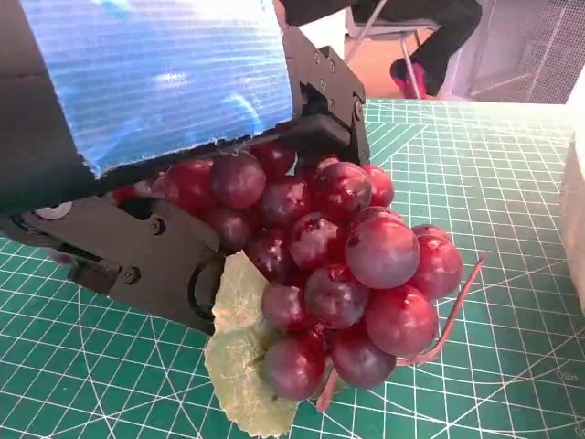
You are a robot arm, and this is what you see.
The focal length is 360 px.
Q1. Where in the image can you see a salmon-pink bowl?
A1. Not in frame

Q2. what depth is pixel x=160, y=382 at
Roughly is fine. Write numbers in words.
A2. Thirteen centimetres

Q3. Estimate how far pixel x=550, y=221 lies from pixel x=33, y=300 in the physical scene. Roughly is fine. Write numbers in words.
A3. Twenty-five centimetres

Q4. depth of the grapes at x=340, y=269
Roughly is fine. Write numbers in words.
A4. Nine centimetres

